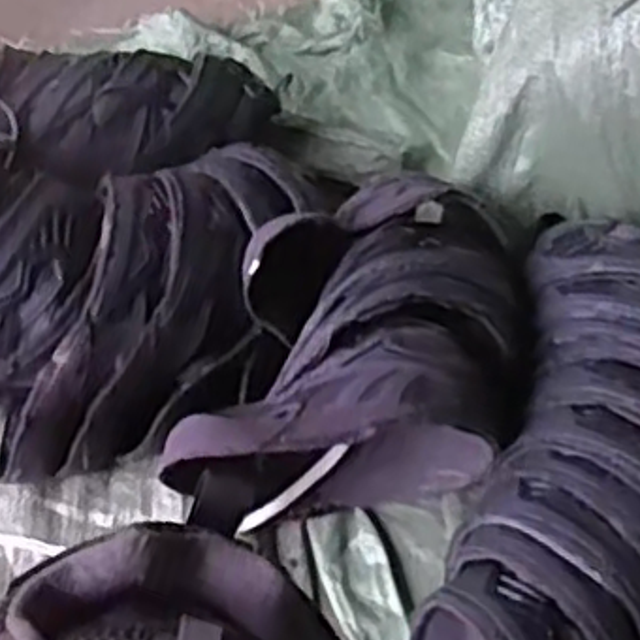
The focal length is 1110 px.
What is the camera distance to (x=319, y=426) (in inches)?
25.77

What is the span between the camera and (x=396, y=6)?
3.704ft

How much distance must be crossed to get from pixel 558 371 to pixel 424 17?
50.5cm

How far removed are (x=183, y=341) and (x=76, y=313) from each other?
0.081 metres

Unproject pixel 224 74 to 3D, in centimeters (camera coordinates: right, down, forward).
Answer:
(-7.8, -20.1, 89.7)

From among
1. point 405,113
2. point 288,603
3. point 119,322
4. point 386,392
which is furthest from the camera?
point 405,113

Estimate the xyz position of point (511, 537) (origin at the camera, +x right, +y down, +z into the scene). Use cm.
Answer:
(10.9, 12.4, 65.5)

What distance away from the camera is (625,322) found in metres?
0.750

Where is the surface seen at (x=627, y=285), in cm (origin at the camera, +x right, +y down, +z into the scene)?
(21.2, -2.5, 78.0)

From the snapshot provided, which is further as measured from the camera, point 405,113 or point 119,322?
point 405,113

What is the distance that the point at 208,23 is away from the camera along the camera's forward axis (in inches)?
43.21

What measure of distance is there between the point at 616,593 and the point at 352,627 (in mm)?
210

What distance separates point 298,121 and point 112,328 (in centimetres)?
33.3

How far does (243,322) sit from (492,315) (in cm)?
17.4

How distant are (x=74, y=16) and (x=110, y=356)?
21.50 inches

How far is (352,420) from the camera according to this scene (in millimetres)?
652

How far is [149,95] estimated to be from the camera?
33.77 inches

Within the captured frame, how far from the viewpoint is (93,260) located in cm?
73.7

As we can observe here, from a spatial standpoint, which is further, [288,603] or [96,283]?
[96,283]

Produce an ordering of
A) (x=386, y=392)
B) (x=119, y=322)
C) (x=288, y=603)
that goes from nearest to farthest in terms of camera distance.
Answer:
(x=288, y=603)
(x=386, y=392)
(x=119, y=322)

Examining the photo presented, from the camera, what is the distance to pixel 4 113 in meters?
0.846

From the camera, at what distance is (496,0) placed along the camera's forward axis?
878 mm

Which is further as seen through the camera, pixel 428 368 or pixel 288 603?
pixel 428 368
